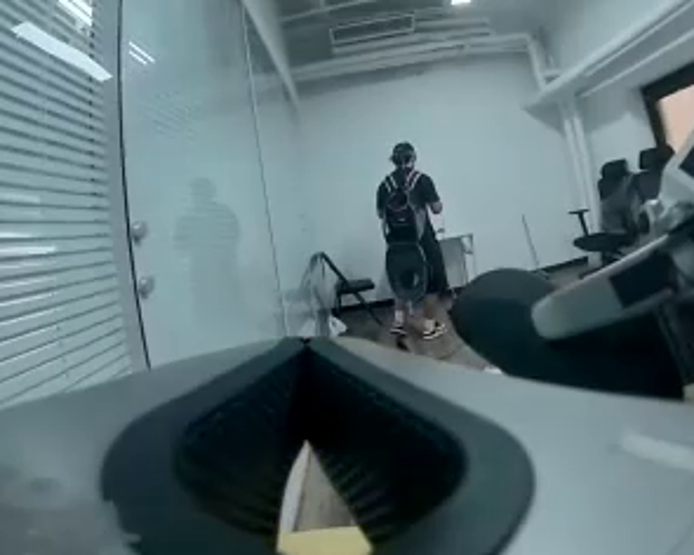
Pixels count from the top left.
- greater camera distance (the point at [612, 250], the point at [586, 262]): the point at [586, 262]
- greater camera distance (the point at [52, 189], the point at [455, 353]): the point at [455, 353]
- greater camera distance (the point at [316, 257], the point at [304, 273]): the point at [316, 257]
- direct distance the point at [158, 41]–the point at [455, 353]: 2.81 m
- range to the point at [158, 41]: 0.67 m
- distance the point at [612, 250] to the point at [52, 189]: 4.00 m
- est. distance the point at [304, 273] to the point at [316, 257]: 0.97 m
